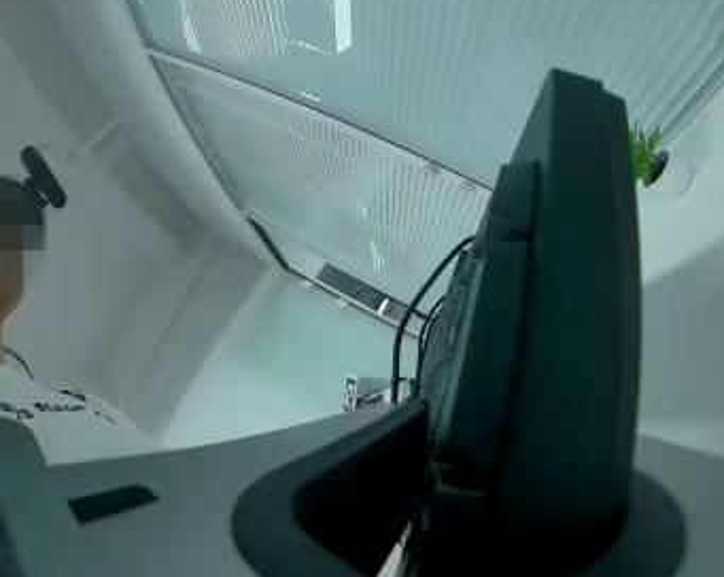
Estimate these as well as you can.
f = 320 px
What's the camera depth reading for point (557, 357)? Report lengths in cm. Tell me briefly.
Around 6.0 cm.
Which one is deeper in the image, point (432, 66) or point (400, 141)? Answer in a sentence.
I think point (400, 141).
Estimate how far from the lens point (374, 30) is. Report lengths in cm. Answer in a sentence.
It's about 48.4 cm away.
